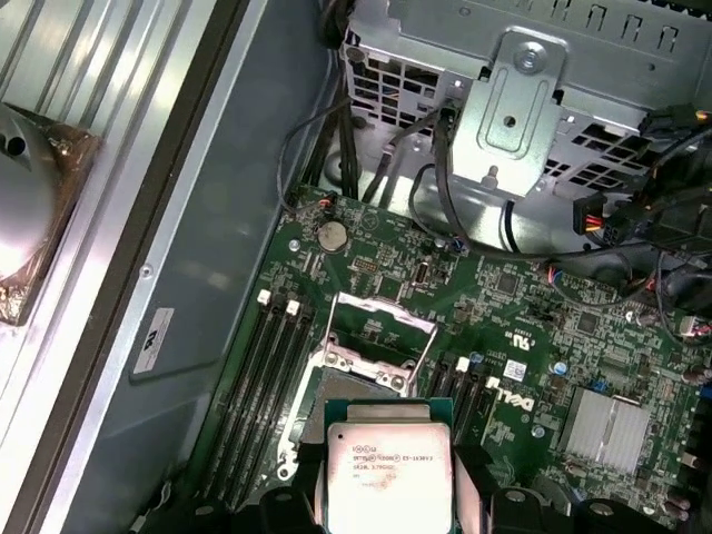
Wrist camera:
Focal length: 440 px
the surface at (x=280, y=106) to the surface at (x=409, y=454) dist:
195 mm
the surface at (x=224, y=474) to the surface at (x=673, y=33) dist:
368 mm
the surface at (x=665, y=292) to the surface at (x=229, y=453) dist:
308 mm
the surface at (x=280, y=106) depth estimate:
247 mm
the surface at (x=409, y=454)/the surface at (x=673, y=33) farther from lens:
the surface at (x=673, y=33)
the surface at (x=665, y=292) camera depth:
287 mm
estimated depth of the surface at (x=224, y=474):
292 mm
